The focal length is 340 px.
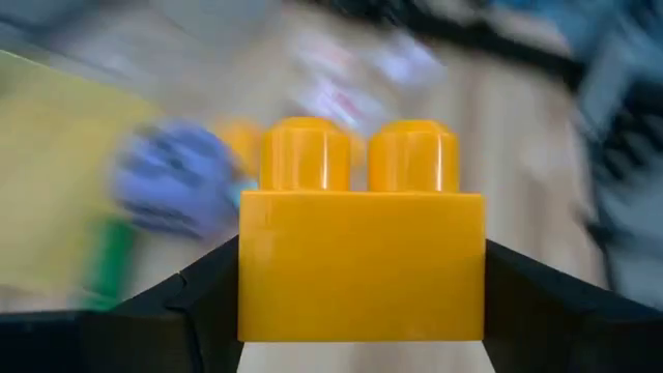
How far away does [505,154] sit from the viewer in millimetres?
451

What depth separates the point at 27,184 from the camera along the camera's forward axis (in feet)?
1.091

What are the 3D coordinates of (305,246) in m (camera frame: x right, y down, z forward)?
(-0.007, 0.014, 0.082)

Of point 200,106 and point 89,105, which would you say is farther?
point 200,106

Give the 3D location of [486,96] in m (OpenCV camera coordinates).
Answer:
(0.238, -0.145, 0.521)

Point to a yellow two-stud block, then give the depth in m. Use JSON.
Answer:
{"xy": [361, 258], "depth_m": 0.082}

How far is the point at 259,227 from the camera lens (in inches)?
3.24

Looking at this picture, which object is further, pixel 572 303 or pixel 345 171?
pixel 345 171

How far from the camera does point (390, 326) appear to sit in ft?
0.266

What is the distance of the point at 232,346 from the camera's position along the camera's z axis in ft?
0.267

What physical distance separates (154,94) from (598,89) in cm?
63.6

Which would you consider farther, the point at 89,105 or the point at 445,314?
the point at 89,105

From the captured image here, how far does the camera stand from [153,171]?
0.881 feet

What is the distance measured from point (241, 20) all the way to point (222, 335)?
1.649 ft

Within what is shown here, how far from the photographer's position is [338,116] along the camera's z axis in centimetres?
42.4

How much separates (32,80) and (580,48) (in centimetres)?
77.7

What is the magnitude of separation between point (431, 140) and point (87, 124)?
43.6 cm

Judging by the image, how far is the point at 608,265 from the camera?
0.368 m
